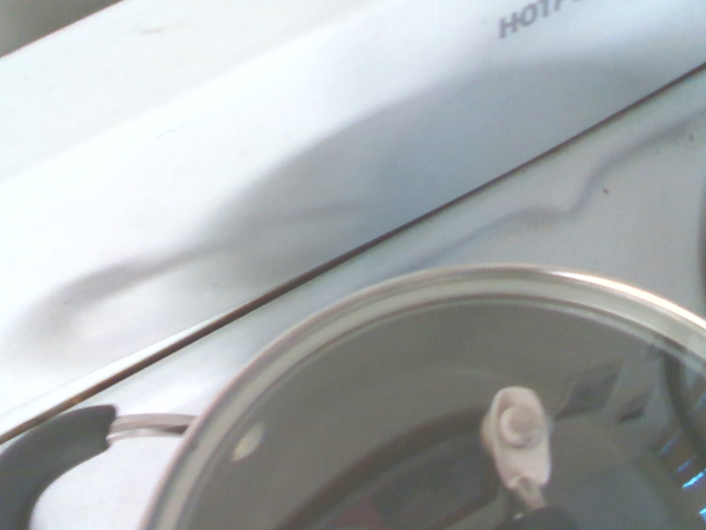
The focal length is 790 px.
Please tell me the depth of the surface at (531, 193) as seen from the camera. I'd estimate 0.289 meters.
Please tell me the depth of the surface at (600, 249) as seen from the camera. I'd estimate 0.285 meters.
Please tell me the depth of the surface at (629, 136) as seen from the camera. I'd estimate 0.295 meters.
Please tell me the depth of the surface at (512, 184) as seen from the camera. I'd estimate 0.290 meters.
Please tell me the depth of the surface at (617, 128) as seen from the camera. I'd estimate 0.296 meters.
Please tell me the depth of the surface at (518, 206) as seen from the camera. I'd estimate 0.288 meters.
